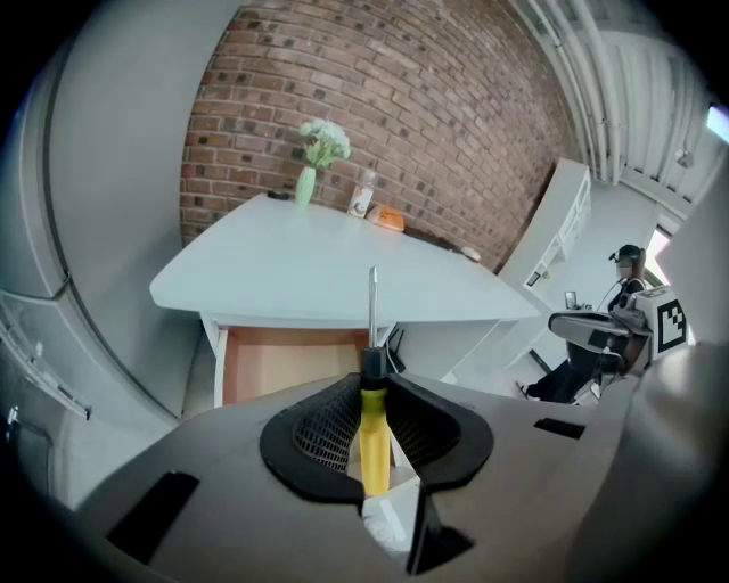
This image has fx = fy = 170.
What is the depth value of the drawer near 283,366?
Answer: 0.328 m.
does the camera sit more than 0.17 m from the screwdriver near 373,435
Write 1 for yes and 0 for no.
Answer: 0
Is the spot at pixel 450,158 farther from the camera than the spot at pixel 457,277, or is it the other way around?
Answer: The spot at pixel 450,158.
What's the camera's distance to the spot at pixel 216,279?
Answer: 0.150 m.
